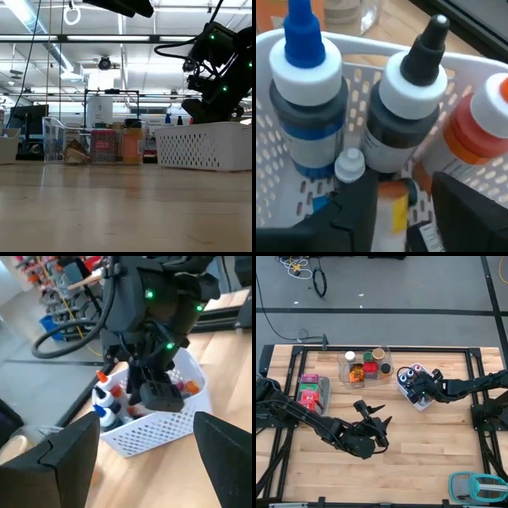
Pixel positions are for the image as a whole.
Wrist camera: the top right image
Q1. how far forward along the gripper's axis is the orange packet at (396, 204) relative to the finger tips
A1. 4.2 centimeters

Q2. L/R offset to the orange packet at (396, 204) from the tips?
A2. 0.4 centimeters to the left

Q3. What's the image-vertical offset of the orange packet at (396, 204) from the gripper's line in the wrist camera?
A3. 4.4 centimeters down

